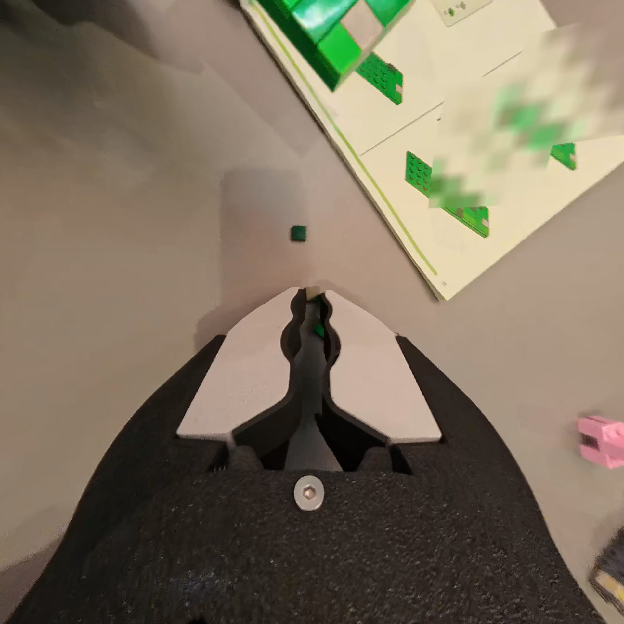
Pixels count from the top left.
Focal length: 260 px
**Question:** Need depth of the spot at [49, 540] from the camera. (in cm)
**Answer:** about 12.4 centimetres

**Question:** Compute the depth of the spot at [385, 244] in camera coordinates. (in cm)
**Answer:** about 15.4 centimetres

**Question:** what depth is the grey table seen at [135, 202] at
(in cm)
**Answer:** about 13.5 centimetres

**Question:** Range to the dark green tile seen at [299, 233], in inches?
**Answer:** about 5.6 inches

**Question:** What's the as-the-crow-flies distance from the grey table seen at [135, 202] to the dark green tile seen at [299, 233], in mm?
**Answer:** about 85 millimetres

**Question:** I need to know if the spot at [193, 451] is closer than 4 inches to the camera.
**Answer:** yes

